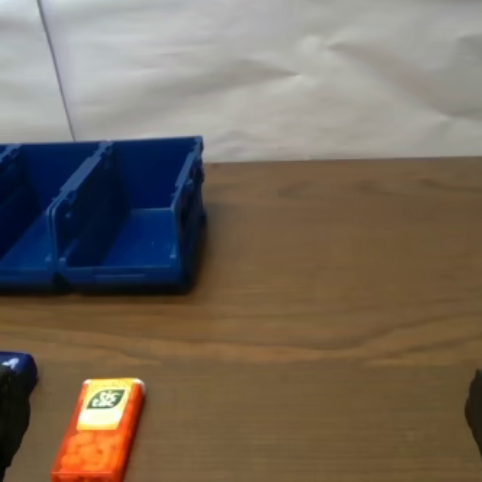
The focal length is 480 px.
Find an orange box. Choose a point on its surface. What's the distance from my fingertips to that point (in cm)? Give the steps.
Where the fingertips would meet: pixel (253, 371), depth ≈ 9.9 cm
Orange box: pixel (91, 455), depth ≈ 25.7 cm
Forward = object depth - fingertip depth = 25.7 - 9.9 = 15.8 cm
Right of the fingertips ≈ -8.8 cm
Down from the fingertips ≈ 9.4 cm
Straight-line distance = √(forward² + right² + down²) = √(15.8² + (-8.8)² + 9.4²) = 20.4 cm
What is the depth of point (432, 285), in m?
0.385
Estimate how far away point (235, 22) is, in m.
0.490
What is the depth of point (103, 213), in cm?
42.5
